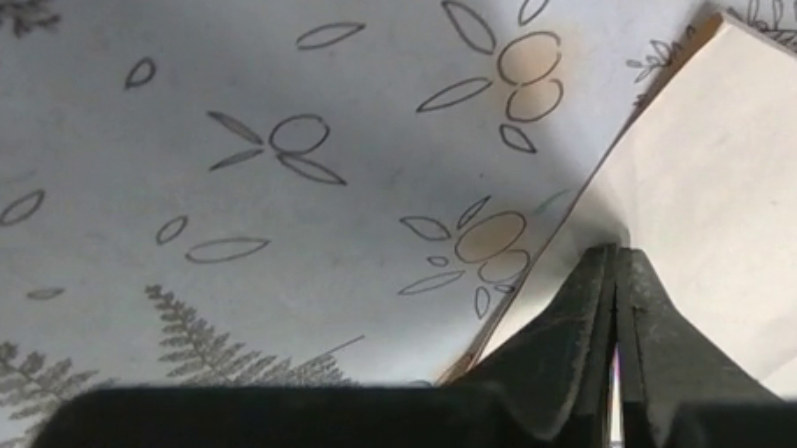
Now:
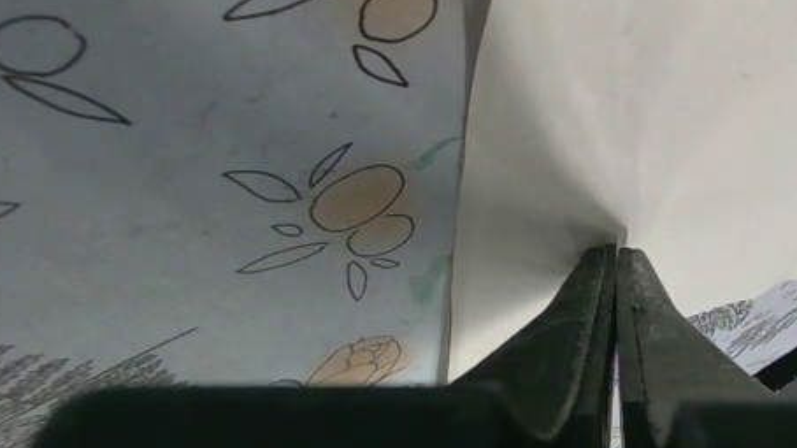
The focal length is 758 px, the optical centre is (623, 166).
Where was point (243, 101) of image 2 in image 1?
[421, 166]
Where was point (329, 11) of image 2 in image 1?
[486, 102]
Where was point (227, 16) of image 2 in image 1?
[419, 109]
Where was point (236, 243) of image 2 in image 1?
[401, 271]
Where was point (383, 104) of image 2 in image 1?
[516, 166]
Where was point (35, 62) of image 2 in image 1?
[298, 145]
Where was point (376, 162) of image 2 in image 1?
[507, 209]
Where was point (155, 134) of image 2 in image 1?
[361, 191]
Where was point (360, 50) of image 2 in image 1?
[505, 127]
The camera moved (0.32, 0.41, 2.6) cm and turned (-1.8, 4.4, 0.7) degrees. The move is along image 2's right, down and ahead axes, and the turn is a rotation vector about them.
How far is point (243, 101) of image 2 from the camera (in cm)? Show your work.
Same point in image 1: (421, 166)
Lens distortion: small
With the camera's turn undone = (421, 166) rotated by (1.8, -4.4, -0.7) degrees = (357, 145)
Disparity in x = 357 - 243 = 114 px
Pixels from centre = 357 - 623 = -266 px
Depth = (focal length × move right - pixels from centre × move ahead) / disparity = (758 × 0.32 - (-266) × 2.6) / 114 = (242.56 - (-691.6)) / 114 = 934.16 / 114 = 8.2 cm
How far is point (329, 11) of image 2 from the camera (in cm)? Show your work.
Same point in image 1: (486, 102)
Lens distortion: small
With the camera's turn undone = (486, 102) rotated by (1.8, -4.4, -0.7) degrees = (423, 79)
Disparity in x = 423 - 329 = 94 px
Pixels from centre = 423 - 623 = -200 px
Depth = (focal length × move right - pixels from centre × move ahead) / disparity = (758 × 0.32 - (-200) × 2.6) / 94 = (242.56 - (-520)) / 94 = 762.56 / 94 = 8.1 cm
